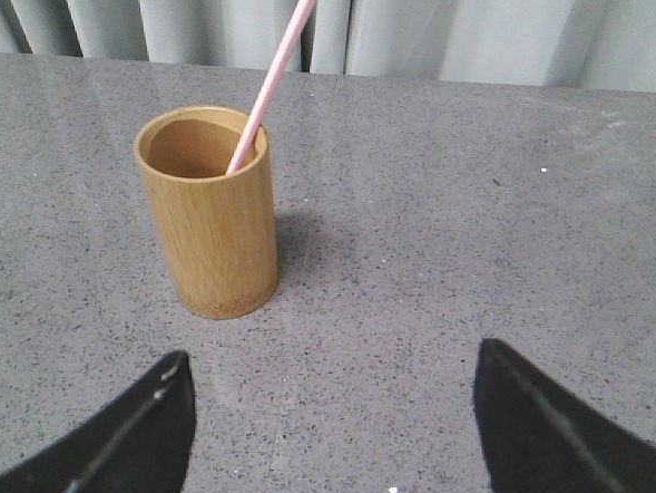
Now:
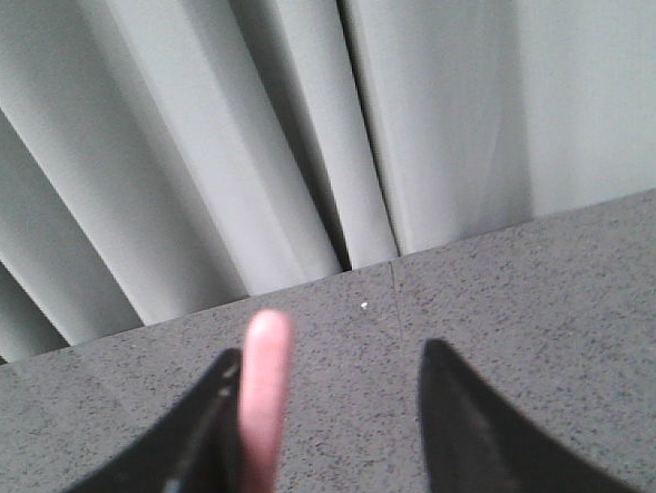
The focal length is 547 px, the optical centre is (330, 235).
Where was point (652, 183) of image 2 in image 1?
[512, 82]
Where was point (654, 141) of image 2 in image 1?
[522, 53]
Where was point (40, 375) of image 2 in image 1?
[65, 67]
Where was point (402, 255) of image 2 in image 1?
[346, 74]
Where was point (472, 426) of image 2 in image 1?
on the gripper
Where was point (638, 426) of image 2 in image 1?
[436, 180]
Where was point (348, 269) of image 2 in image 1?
[306, 71]
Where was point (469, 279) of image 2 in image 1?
[382, 98]
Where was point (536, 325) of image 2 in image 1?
[409, 130]
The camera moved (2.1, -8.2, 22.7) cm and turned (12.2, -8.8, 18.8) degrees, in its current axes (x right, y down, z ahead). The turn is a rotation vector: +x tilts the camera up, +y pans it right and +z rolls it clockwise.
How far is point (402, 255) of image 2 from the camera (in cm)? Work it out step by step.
In image 1: (346, 74)
Lens distortion: small
With the camera's turn undone = (346, 74) rotated by (-12.2, 8.8, -18.8) degrees = (395, 182)
Shift in y = 182 − 255 = -73 px
Pixels from centre = 182 − 235 = -53 px
Depth = (focal length × move down − pixels from centre × move ahead) / shift = (547 × (-8.2) − (-53) × 22.7) / (-73) = (-4485.4 − (-1203.1)) / (-73) = -3282.3 / (-73) = 45.0 cm
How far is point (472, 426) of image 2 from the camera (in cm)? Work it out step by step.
In image 1: it moves with the camera, so can't triangulate
Depth ≈ 8.0 cm
